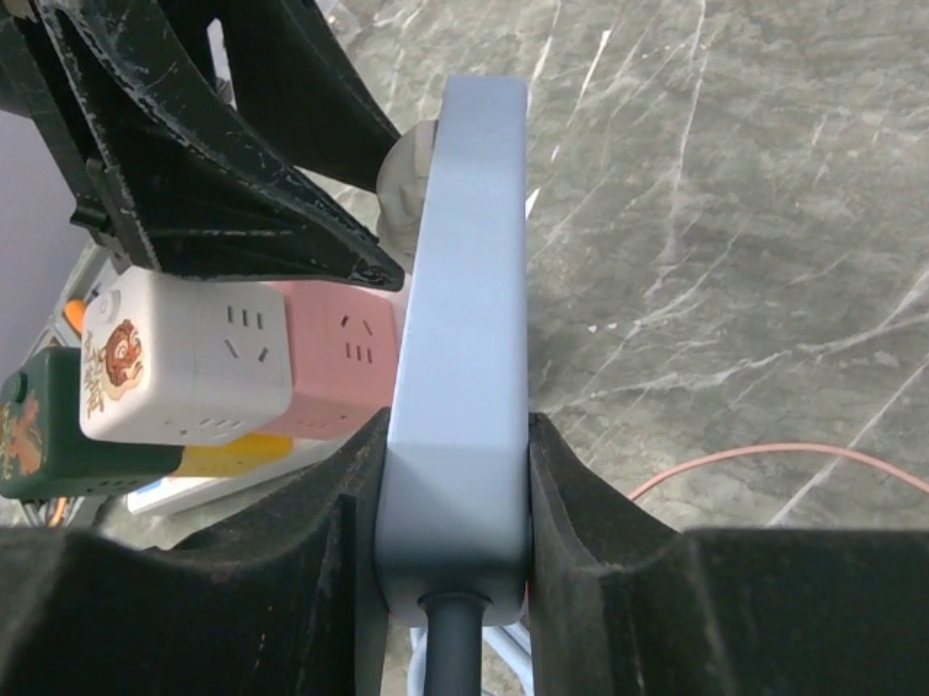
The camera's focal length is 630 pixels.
**how wide is the long white socket strip near x=452, y=540, more than 1.9 inches? Answer in JSON.**
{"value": false}

**Okay, the long white socket strip near x=452, y=540 versus the yellow plug near x=217, y=463: which one's closer to the camera? Answer in JSON.**
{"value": "long white socket strip"}

